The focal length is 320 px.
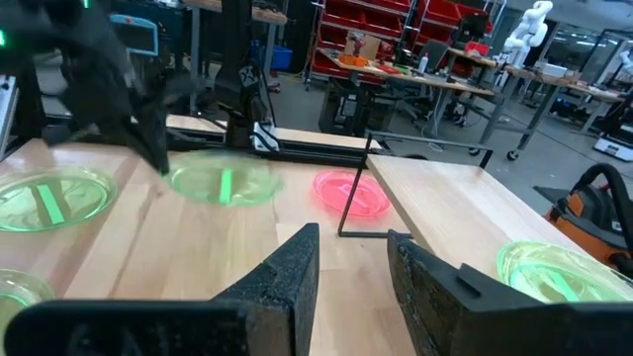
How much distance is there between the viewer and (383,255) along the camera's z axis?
0.50 meters

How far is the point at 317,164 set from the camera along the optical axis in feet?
2.31

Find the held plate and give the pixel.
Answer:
[223, 185]

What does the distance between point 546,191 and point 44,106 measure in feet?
11.68

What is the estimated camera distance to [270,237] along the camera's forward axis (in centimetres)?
47.1

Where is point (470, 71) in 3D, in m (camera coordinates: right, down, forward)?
(1.724, -1.220, 3.603)

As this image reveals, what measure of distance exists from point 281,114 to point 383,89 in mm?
1032

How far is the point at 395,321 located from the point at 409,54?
3.32 metres

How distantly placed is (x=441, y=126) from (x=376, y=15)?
4.879 feet

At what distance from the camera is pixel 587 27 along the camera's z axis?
448.8 centimetres

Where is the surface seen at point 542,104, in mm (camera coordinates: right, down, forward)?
(2374, -795, 3355)

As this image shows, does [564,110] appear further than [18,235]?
Yes

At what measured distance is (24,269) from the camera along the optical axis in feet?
1.12

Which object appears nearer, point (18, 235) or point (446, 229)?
point (446, 229)

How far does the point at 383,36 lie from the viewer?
3.56 meters

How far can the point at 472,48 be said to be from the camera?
3543mm

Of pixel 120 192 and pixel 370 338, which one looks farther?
pixel 120 192

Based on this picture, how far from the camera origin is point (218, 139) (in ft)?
2.19
